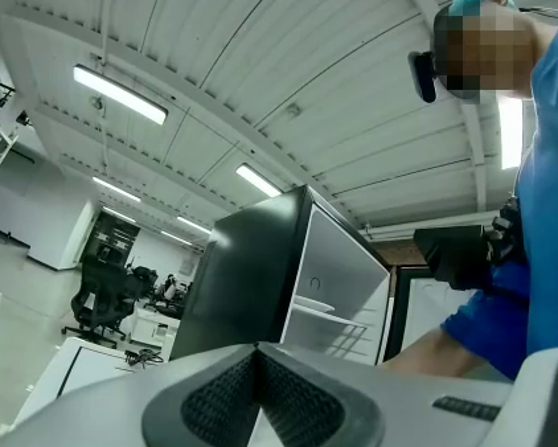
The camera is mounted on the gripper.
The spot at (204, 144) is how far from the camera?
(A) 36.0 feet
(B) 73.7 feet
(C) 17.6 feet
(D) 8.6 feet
D

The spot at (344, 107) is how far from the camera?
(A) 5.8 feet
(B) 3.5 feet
A

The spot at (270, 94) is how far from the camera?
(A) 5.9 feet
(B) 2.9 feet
A

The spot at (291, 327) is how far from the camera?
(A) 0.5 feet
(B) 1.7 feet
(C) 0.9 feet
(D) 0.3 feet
B

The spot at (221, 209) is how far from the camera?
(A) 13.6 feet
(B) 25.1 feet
A

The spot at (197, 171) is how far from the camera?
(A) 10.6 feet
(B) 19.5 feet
A

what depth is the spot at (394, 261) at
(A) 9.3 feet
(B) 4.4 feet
A

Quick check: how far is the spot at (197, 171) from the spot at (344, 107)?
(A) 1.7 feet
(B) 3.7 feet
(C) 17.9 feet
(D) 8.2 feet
D

